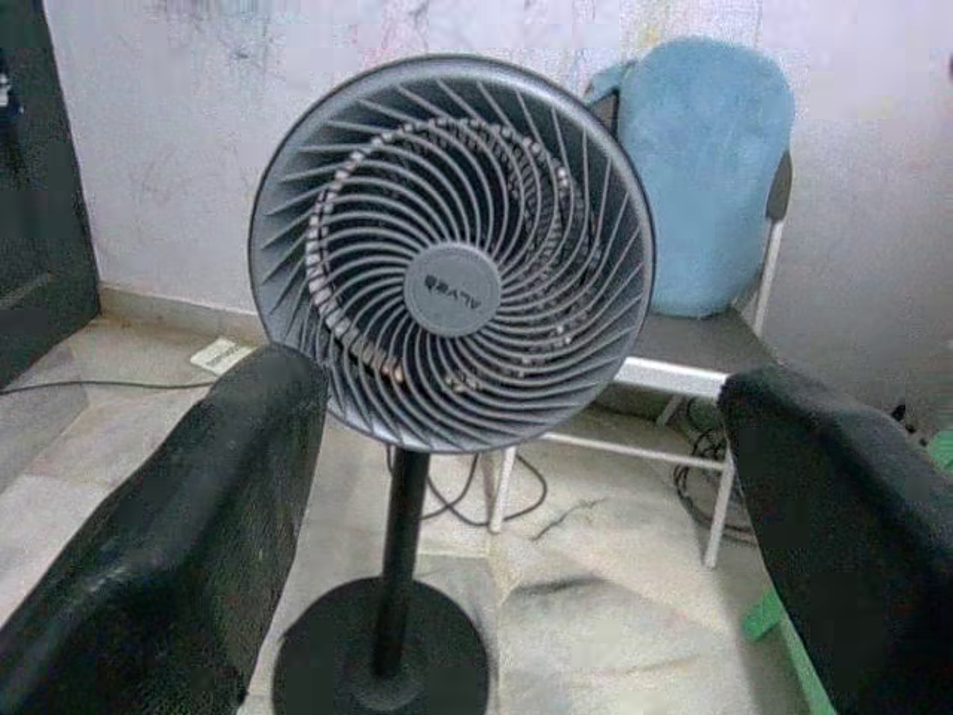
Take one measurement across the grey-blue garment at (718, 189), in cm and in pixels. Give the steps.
True size ≈ 41.8 cm
Opposite edges: (672, 42), (748, 284)
Size in the image = √((748 - 672)² + (284 - 42)²) = 254 px
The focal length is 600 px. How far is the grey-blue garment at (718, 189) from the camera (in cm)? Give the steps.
Depth = focal length · true size / size in the image = 600 · 41.8 / 254 = 98.7 cm
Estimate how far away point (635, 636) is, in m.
0.907
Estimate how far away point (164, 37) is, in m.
1.047
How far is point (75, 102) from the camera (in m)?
1.109
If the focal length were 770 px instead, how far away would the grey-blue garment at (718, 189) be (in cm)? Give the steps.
Depth = focal length · true size / size in the image = 770 · 41.8 / 254 = 126.7 cm
